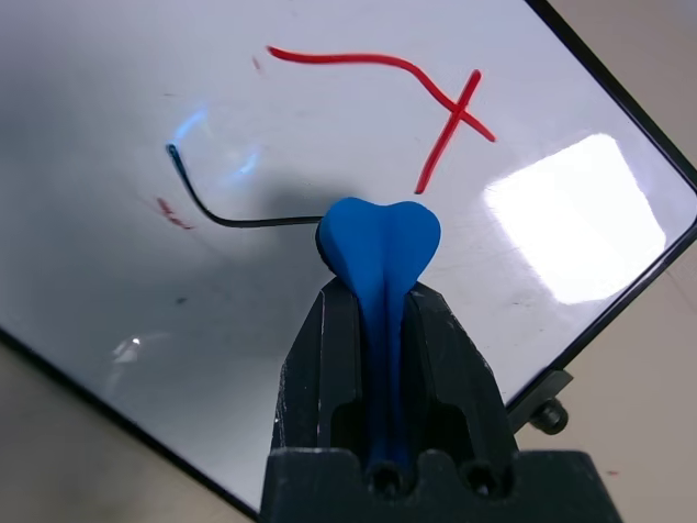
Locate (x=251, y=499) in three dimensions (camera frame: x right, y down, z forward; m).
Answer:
(-0.037, 0.092, 0.164)

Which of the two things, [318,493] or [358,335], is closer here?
[318,493]

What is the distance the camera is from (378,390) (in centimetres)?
10.0

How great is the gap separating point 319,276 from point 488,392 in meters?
0.081

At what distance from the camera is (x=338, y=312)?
0.099 m

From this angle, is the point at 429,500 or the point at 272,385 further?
the point at 272,385

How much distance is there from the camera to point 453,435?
0.079 metres

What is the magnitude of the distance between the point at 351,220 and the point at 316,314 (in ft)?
0.092

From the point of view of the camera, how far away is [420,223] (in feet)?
0.383

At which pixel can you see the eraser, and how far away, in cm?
(381,246), 11.2 cm

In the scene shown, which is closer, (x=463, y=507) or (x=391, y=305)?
(x=463, y=507)

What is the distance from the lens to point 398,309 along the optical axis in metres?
0.106

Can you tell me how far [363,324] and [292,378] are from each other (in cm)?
2.5

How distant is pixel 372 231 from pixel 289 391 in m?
0.049

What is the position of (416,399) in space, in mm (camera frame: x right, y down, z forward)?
(14, 28, 88)

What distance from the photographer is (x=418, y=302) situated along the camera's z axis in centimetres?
10.3

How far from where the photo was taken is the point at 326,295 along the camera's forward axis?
0.346ft

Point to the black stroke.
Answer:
(238,223)

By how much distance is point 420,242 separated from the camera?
115mm

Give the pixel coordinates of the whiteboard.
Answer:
(568, 219)
